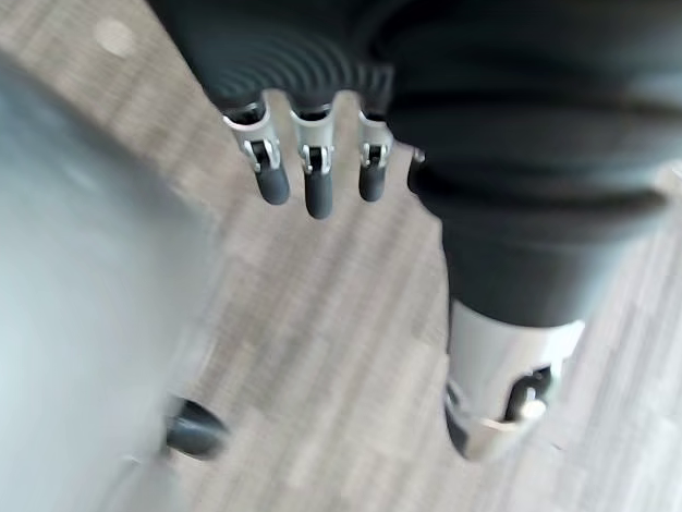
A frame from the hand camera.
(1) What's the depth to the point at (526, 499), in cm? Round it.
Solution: 73 cm
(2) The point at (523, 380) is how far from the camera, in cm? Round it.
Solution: 7 cm
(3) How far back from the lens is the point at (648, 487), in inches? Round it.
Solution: 35 in
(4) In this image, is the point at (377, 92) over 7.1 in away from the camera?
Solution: No
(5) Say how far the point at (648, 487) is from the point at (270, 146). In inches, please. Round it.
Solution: 53 in
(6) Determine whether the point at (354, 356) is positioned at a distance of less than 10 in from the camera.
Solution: No
